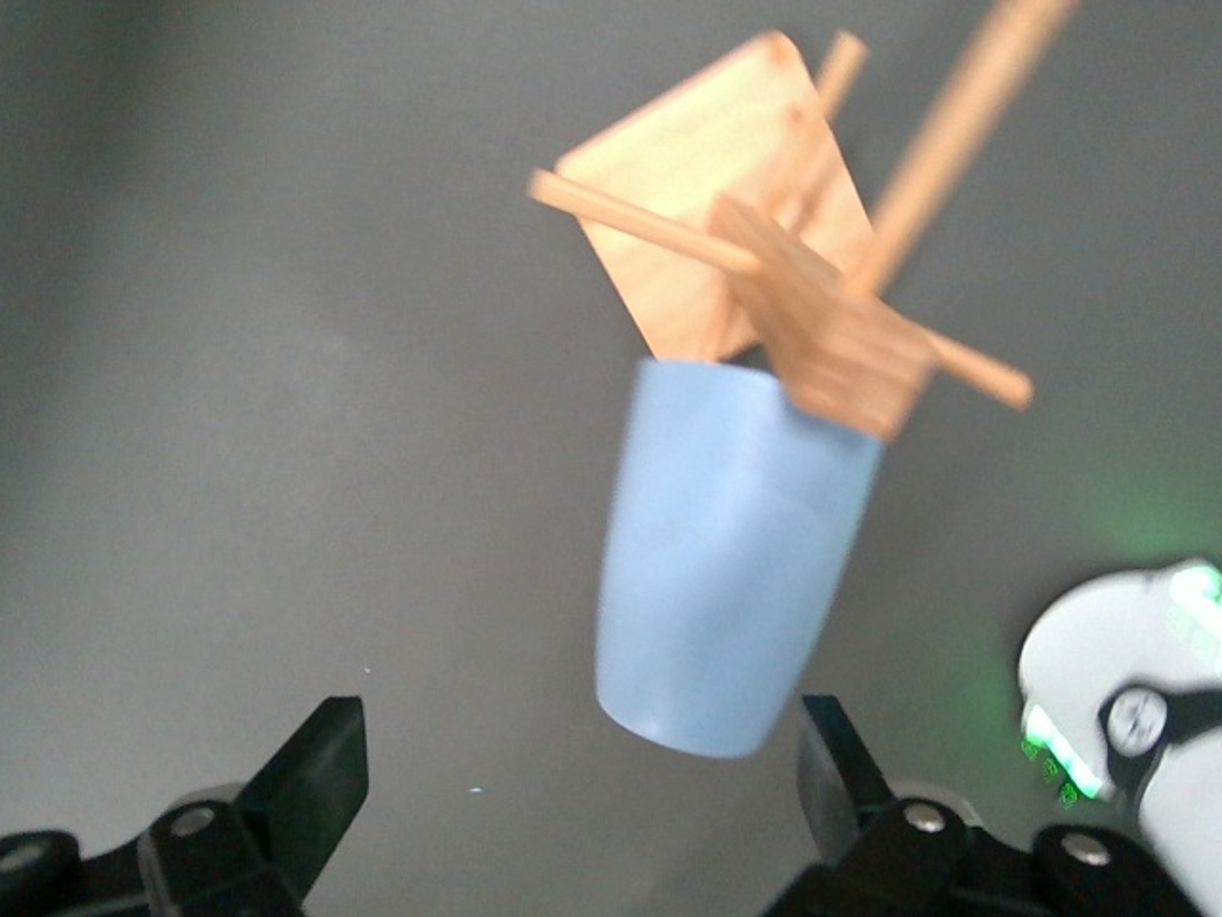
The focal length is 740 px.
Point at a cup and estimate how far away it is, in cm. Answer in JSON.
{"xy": [739, 488], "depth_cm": 19.6}
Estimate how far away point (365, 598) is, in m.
0.609
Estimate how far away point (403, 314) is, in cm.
51.1
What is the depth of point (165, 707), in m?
0.666
